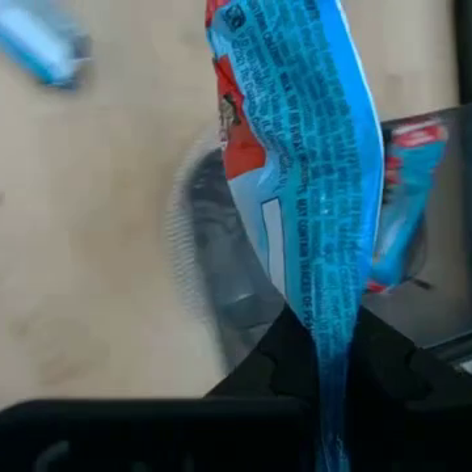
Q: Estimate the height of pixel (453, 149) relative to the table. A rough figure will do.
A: approx. 5 centimeters
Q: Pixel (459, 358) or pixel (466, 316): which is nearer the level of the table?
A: pixel (459, 358)
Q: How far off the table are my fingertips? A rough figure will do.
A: approx. 20 centimeters
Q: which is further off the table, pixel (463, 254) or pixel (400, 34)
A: pixel (463, 254)
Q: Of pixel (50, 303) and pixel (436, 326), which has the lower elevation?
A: pixel (50, 303)
